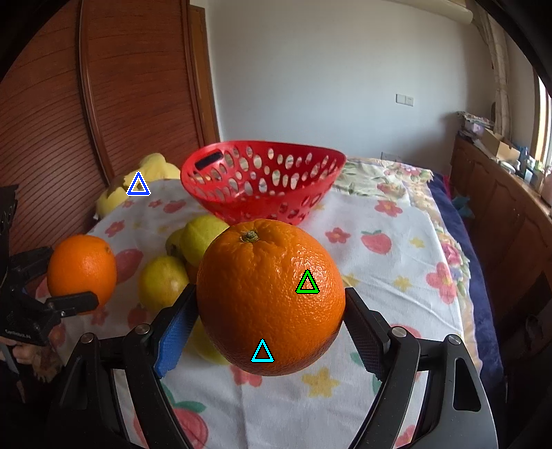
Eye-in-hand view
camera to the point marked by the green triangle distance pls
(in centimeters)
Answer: approximately 8.3 cm
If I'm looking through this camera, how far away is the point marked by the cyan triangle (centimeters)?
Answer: approximately 7.6 cm
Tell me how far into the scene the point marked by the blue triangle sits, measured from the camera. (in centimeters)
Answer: approximately 67.6 cm
